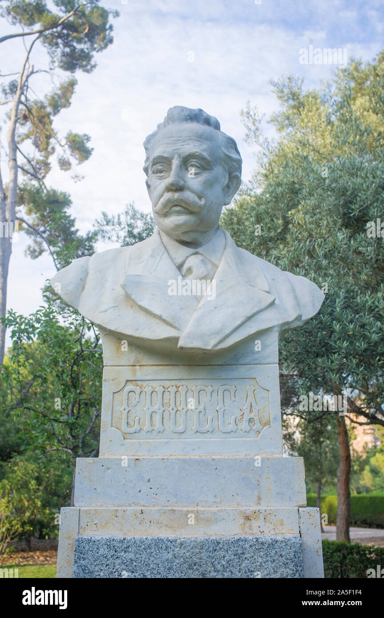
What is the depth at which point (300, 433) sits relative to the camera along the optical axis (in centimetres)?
1230

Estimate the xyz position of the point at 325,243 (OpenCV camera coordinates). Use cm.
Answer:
(184, -91, 738)

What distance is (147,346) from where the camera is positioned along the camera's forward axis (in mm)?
3309

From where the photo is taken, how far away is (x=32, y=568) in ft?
33.9

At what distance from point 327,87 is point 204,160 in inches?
355

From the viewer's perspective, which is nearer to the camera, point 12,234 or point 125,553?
point 125,553

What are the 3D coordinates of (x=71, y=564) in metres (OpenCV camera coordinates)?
(-0.66, 1.41, 2.96)

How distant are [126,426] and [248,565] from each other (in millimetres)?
1043

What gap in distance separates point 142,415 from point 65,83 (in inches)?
525

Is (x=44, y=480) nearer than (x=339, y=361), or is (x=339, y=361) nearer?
(x=339, y=361)

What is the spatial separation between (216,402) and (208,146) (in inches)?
66.4

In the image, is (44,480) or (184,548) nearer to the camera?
(184,548)

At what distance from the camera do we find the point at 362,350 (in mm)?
6414

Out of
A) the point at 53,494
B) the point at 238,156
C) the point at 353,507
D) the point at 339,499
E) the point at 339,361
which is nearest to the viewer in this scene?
the point at 238,156

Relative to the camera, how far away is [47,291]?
7055 mm

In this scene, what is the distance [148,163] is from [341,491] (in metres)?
9.95

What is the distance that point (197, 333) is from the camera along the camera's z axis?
10.1 ft

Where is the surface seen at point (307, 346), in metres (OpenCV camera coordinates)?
(1.45, 0.47, 6.75)

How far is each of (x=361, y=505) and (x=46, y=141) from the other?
2161 cm

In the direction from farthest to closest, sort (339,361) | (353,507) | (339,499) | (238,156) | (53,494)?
(353,507) > (53,494) > (339,499) > (339,361) > (238,156)

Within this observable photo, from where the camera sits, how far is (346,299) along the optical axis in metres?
6.78

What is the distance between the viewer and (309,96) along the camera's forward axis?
437 inches

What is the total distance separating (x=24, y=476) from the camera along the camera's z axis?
11.7 metres
